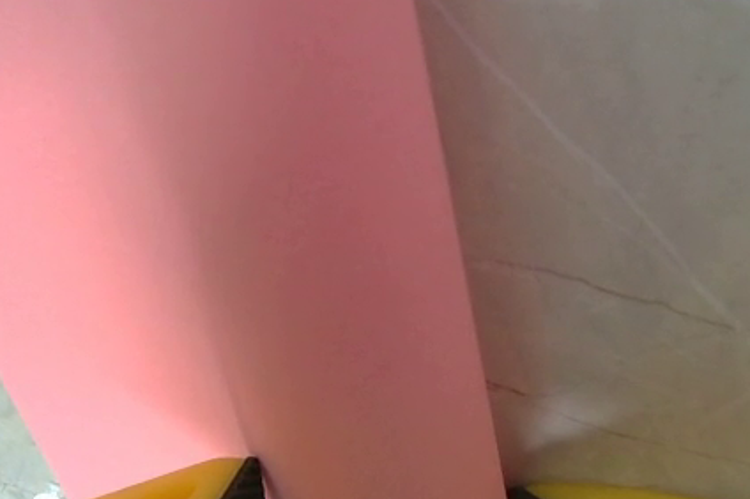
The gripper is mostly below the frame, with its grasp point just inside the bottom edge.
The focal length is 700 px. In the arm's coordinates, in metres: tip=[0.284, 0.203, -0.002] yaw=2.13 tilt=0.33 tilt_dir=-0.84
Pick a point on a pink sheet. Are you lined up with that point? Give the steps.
Pink sheet: pixel (130, 76)
Spot straight below the gripper: (402, 492)
Offset right in the image ≈ -0.026 m
Offset up in the image ≈ 0.056 m
Image right, in the arm's axes = (cos(yaw), sin(yaw)) = (cos(2.13), sin(2.13)) = (-0.531, 0.848)
Image up, in the arm's axes = (-sin(yaw), cos(yaw)) = (-0.848, -0.531)
Move = offset right · image right + offset up · image up = -0.026 · (-0.531, 0.848) + 0.056 · (-0.848, -0.531) = (-0.034, -0.052) m
Target = tip + move = (0.284, 0.203) + (-0.034, -0.052) = (0.250, 0.151) m
Distance to move = √((-0.034)² + (-0.052)²) = 0.062 m
Lined up (within 0.02 m)? 0.062 ≥ 0.02, so no
